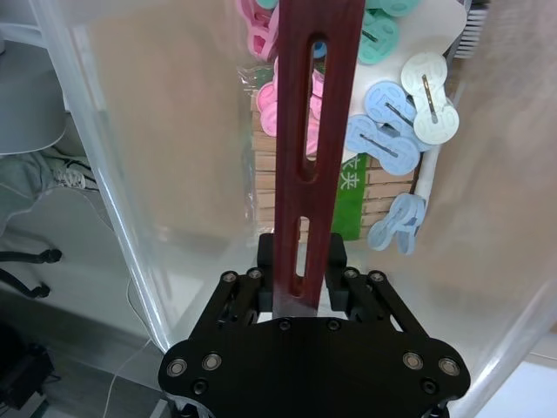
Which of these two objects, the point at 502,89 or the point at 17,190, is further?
the point at 17,190

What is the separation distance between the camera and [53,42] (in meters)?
0.115

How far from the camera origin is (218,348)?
0.377ft

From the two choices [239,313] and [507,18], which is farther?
[507,18]

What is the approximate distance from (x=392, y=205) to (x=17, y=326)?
2.506 metres

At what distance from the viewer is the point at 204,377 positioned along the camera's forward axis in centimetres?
10.5

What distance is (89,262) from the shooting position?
1437mm

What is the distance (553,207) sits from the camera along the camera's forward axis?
0.252 meters

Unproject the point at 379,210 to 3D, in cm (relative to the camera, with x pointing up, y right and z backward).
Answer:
(-0.1, 8.2, -27.5)

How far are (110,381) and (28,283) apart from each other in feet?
2.784

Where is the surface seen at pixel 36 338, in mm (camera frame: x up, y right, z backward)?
(-778, -1454, -2041)

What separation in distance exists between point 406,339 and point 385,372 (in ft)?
0.054

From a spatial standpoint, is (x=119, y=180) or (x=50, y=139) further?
(x=50, y=139)

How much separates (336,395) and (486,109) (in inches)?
8.51

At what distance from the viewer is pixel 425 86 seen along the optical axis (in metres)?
0.196

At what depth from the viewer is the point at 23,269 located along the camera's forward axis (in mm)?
1615

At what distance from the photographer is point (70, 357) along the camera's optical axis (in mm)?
2072

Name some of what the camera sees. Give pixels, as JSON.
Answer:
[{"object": "slotted bar", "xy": [311, 131]}]
